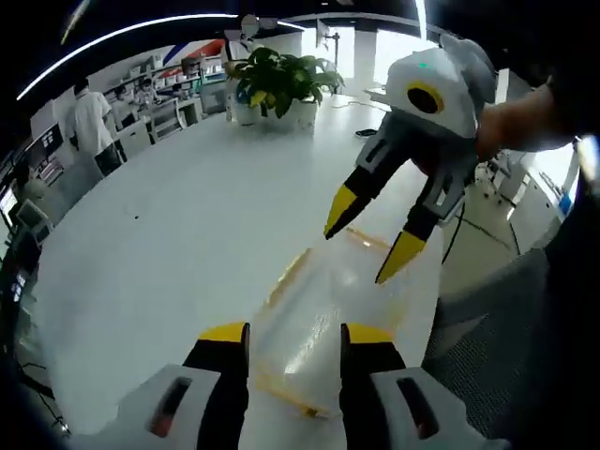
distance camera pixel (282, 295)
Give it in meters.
approx. 0.243 m

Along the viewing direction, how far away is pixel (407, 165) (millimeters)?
approx. 492 mm

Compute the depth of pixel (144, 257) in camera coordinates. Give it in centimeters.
approx. 28.3 cm

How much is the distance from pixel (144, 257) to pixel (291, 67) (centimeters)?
approx. 64.8 cm

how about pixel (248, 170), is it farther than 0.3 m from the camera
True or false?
true

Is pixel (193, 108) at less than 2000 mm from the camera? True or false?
false

